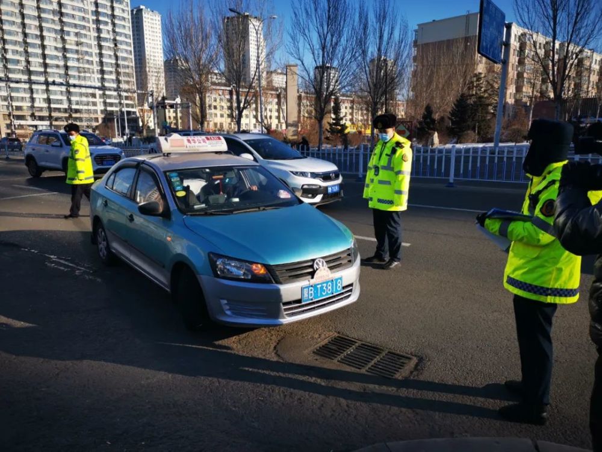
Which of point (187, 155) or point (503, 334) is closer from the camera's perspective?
point (503, 334)

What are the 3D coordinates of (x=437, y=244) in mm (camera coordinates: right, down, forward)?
(2216, 297, 7262)

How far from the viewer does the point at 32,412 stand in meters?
3.07

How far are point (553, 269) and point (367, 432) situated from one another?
4.92ft

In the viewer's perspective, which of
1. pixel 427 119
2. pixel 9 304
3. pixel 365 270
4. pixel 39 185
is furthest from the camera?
pixel 427 119

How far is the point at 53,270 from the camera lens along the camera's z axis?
6.30 meters

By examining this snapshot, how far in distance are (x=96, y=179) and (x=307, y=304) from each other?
51.1 ft

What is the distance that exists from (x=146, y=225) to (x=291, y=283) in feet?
6.60

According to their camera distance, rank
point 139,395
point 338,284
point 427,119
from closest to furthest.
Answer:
point 139,395 → point 338,284 → point 427,119

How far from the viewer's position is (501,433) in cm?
279

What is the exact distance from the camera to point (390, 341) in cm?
406

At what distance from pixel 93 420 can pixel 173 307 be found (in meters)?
1.97

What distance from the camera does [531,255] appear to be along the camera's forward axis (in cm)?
267

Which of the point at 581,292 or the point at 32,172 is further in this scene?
the point at 32,172

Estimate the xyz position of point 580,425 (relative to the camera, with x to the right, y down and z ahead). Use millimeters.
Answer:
(1773, 1264, 2852)

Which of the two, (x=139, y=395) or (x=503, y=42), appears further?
(x=503, y=42)

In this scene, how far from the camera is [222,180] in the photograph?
5.13m

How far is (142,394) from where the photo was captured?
327 cm

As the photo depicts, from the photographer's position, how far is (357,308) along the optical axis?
4.80 meters

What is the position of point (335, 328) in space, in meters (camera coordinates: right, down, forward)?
(0.34, 1.00, 4.35)

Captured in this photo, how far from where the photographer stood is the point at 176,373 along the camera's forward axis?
3545 millimetres

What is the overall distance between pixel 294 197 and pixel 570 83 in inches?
996

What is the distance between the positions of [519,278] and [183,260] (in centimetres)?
277
